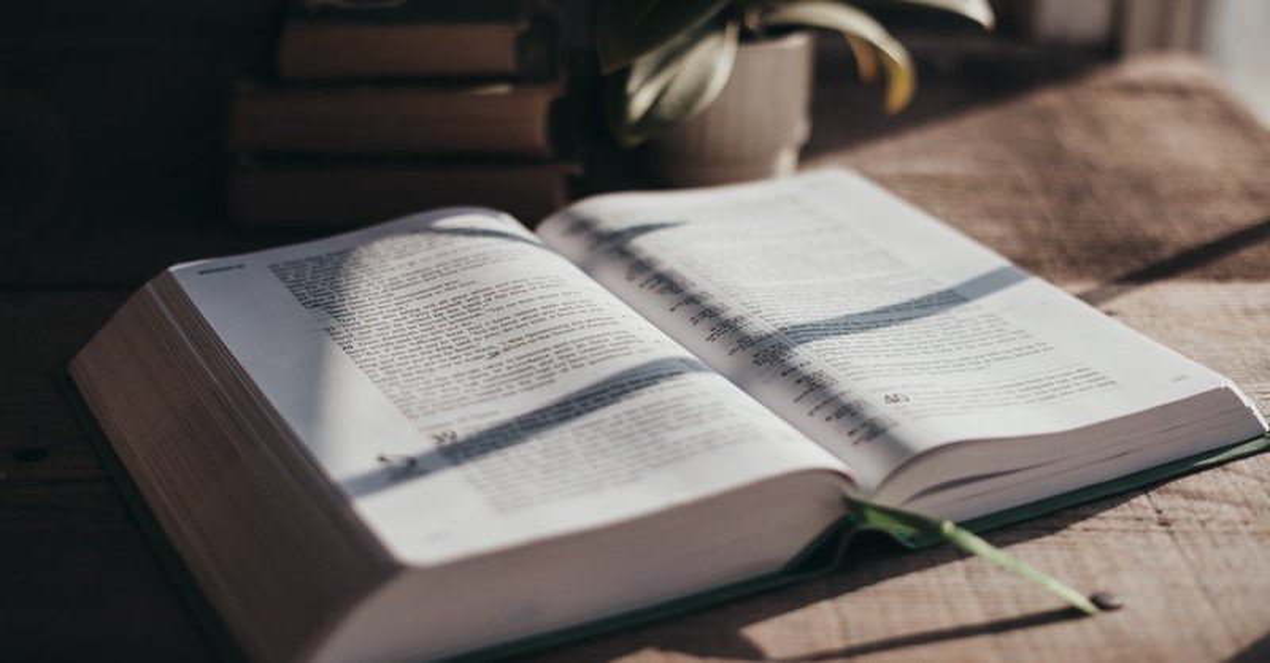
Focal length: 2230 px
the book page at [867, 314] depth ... 61.6 centimetres
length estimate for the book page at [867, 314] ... 19.0 centimetres
